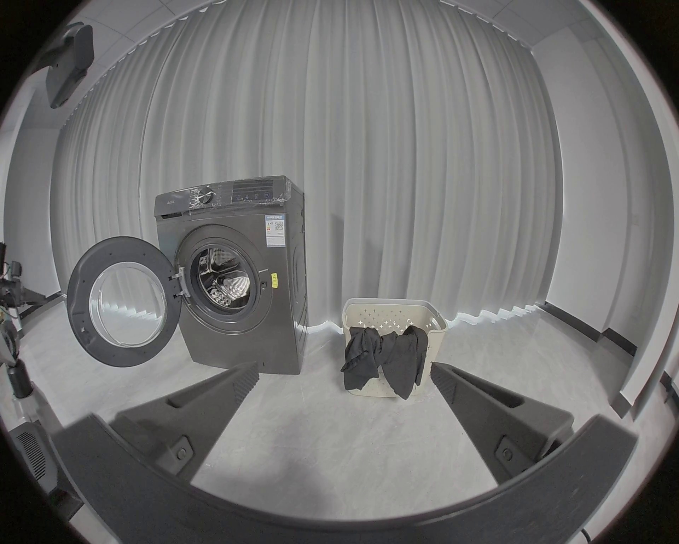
(1) Would you say the point at 416,232 or the garment @ 386,357 is farther from the camera?
Solution: Comparing the garment @ 386,357 and the point at 416,232, the more distant object is the point at 416,232.
(2) Depth of the basket @ 392,318 from the viewer? No need to be exact.
Solution: The basket @ 392,318 has a depth from the camera of 0.82 m.
(3) How far away from the viewer does the point at 480,165 sit? No need to be exact.
Solution: In camera coordinates, the point at 480,165 has a depth of 0.89 m.
(4) Okay, the point at 505,279 versus the point at 304,215: which one's closer to the camera?
Solution: The point at 505,279 and the point at 304,215 differ in depth, and the closer of them is the point at 304,215.
(5) Can you tell how far the point at 319,368 is from the camera? No need to be exact.
Solution: Judging by eye, the point at 319,368 is 0.84 m from the camera.
(6) How far back from the lens is the point at 346,184? No need to be exact.
Solution: The point at 346,184 lies at roughly 0.92 m from the camera.
